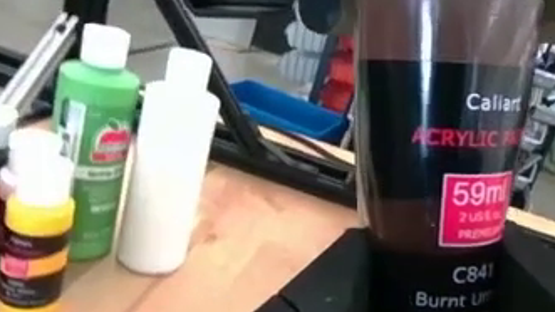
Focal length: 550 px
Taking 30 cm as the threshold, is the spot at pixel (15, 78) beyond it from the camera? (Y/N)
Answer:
Y
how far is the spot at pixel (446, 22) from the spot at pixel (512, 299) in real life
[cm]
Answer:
4.5
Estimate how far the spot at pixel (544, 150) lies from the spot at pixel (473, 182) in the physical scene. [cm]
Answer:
212.6
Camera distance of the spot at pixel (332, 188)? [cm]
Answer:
60.8
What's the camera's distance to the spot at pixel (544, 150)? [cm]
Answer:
196.6
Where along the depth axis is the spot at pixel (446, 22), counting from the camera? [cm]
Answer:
8.1
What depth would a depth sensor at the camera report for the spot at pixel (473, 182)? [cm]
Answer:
8.5
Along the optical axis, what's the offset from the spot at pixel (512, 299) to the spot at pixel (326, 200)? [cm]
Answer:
52.8
